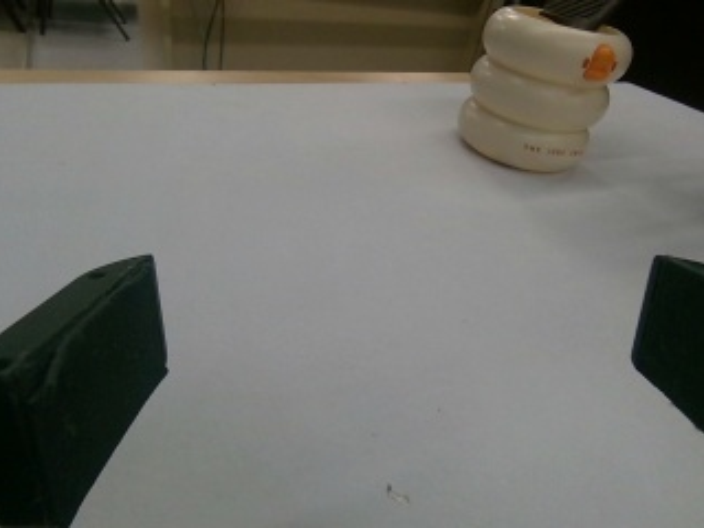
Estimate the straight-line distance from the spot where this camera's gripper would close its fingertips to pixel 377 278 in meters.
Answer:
0.12

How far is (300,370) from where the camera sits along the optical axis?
179mm

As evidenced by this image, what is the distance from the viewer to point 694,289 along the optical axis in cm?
8.4

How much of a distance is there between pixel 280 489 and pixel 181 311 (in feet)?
0.28

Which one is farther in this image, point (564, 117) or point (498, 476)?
point (564, 117)

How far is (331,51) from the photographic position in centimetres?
164.0

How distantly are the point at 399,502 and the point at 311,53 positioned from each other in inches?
65.78

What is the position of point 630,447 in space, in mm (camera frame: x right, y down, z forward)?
(102, 68, 175)

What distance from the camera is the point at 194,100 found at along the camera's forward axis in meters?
0.37

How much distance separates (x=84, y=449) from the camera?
0.07 meters

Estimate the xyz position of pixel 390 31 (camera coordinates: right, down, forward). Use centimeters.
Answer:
(13.4, -81.1, 166.7)

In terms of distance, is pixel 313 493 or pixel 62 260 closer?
pixel 313 493

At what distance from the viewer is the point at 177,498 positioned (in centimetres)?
13.6

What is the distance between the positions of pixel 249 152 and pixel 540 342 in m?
0.21

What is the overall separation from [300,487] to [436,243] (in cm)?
15.6

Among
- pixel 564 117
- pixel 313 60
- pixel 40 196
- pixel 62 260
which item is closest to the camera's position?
pixel 62 260

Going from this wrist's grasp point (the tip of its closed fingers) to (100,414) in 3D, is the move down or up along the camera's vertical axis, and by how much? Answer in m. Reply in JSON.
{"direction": "down", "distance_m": 0.020}

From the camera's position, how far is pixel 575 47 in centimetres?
30.5

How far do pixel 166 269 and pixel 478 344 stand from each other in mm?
140

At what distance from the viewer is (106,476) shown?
13.8 cm

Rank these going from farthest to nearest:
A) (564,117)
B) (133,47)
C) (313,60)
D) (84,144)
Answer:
(133,47) → (313,60) → (564,117) → (84,144)

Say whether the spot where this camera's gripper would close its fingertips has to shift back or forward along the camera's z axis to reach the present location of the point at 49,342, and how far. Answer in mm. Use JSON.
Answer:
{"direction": "back", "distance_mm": 51}

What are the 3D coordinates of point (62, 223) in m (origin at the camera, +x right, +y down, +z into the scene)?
(-0.136, -0.019, 0.223)

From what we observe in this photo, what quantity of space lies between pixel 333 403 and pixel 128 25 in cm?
337.9

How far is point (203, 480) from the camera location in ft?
0.46

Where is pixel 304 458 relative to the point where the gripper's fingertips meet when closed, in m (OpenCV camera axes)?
(-0.024, 0.060, 0.040)

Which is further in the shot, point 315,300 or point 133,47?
point 133,47
